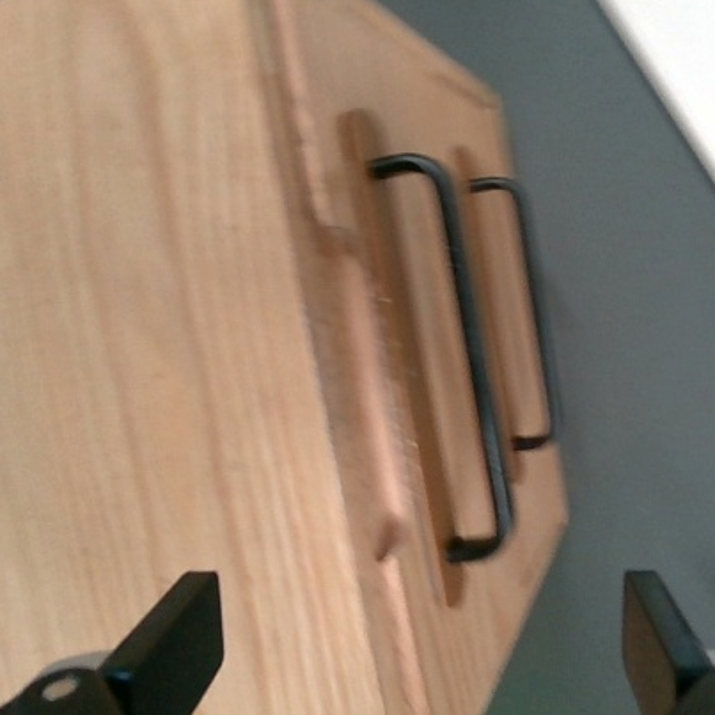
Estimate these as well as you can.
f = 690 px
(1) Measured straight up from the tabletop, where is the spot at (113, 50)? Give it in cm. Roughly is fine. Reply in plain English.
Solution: Its height is 34 cm.
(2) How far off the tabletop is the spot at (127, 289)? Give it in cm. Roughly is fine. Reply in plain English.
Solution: Its height is 34 cm.
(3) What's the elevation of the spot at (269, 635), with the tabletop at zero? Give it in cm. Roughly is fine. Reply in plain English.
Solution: It's 34 cm up.
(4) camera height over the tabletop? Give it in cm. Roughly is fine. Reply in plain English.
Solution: The camera is at 53 cm.
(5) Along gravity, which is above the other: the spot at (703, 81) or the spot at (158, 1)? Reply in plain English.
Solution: The spot at (158, 1) is higher.
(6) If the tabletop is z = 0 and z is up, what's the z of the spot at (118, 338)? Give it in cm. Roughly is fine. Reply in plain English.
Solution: Its height is 34 cm.
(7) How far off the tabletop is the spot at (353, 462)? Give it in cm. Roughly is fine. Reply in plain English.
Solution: Its height is 33 cm.
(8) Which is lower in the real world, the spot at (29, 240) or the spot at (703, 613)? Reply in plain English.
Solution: It's the spot at (703, 613).
